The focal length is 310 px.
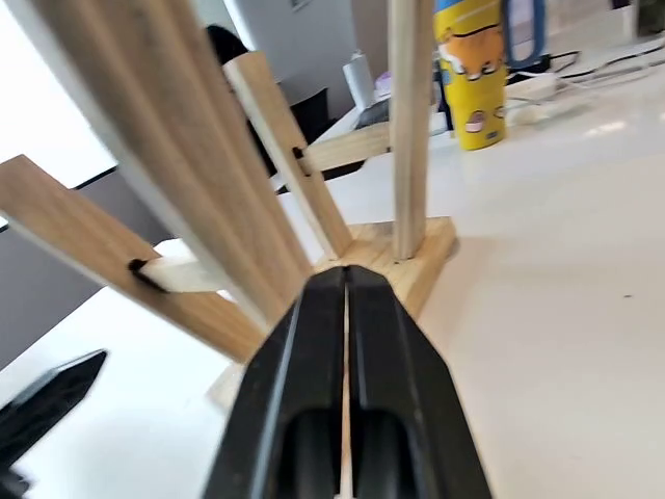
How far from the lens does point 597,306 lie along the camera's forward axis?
0.671 ft

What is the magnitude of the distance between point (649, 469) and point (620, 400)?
0.033 meters

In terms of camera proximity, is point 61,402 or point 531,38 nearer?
point 61,402

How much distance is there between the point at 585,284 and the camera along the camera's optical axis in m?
0.221

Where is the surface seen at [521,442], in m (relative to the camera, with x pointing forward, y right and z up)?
(0.163, 0.094, -0.092)

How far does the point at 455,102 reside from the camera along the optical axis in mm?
467

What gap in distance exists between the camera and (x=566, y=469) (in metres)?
0.147

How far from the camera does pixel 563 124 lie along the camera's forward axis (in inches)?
17.31

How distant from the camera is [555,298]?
22.1 cm

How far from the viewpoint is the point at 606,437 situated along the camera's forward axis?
0.493ft

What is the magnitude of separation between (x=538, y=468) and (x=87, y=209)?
28.0 centimetres

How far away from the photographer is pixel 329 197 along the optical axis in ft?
1.014

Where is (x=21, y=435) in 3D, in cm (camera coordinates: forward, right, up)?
(19.3, -19.8, -10.7)

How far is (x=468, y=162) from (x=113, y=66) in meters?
0.462

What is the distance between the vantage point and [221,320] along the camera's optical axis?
228mm

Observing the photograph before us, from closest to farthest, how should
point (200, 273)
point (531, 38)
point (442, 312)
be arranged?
point (200, 273) < point (442, 312) < point (531, 38)

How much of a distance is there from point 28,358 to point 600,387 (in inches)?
31.68

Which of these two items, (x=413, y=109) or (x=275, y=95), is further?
(x=275, y=95)

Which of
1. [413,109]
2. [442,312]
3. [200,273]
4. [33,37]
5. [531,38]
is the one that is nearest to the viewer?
[33,37]

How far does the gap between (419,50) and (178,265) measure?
180 millimetres

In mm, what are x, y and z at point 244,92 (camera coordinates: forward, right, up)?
(239, -70, 130)

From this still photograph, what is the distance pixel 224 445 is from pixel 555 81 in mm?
694
